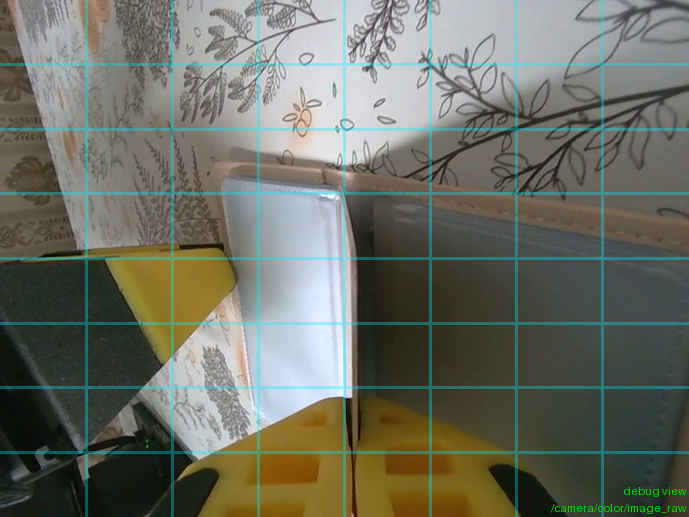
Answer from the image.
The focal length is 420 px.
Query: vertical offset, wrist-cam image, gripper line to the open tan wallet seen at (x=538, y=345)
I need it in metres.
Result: Up by 0.024 metres.
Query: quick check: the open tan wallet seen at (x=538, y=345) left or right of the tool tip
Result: Right.
